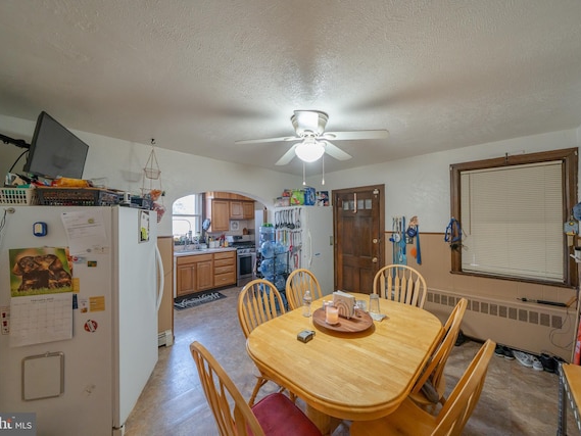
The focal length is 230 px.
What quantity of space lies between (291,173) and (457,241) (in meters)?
2.86

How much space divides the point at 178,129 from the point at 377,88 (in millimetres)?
1878

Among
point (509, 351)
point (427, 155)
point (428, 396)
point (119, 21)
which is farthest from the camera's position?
point (427, 155)

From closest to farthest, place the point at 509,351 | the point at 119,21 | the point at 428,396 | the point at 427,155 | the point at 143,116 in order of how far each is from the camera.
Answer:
the point at 119,21 < the point at 428,396 < the point at 143,116 < the point at 509,351 < the point at 427,155

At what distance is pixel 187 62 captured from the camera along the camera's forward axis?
1.33 m

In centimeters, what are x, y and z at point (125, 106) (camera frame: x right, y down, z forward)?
(-133, -90, 185)

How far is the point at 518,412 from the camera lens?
172 centimetres

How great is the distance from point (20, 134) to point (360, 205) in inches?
163

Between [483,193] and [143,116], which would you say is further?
[483,193]

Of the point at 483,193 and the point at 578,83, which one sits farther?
the point at 483,193

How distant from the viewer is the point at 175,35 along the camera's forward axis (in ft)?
3.72

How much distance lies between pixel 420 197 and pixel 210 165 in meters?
3.07

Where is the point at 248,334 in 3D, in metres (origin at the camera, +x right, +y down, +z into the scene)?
(-0.28, 0.80, 1.57)

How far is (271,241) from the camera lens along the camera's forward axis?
404 cm

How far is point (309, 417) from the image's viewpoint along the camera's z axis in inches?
56.0

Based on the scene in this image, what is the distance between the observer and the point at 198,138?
2.55 meters

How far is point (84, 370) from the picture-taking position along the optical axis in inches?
57.4

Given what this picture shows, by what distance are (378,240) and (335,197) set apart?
1107 millimetres

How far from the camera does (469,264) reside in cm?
288

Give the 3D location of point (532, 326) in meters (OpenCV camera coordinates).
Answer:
(2.55, 1.14, 2.38)

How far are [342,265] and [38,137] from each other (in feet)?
13.2

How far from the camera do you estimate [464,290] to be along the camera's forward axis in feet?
9.37

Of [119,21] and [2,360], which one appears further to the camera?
[2,360]
